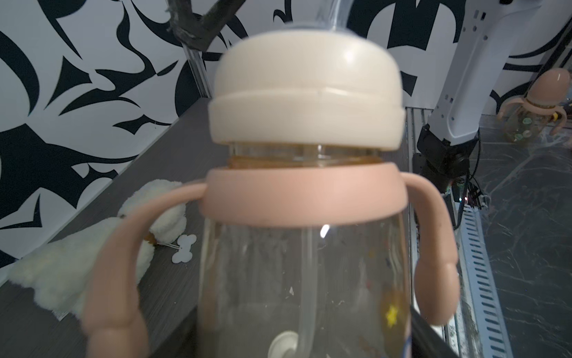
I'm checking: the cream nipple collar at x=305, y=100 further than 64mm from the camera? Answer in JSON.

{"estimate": false}

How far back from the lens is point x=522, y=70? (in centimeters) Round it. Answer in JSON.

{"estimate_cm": 58}

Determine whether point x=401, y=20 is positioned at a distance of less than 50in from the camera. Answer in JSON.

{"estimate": true}

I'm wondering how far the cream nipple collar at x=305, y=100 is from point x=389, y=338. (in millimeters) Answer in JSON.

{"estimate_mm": 61}

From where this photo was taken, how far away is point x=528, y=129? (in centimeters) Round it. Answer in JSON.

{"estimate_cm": 54}

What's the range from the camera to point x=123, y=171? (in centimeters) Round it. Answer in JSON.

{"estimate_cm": 64}

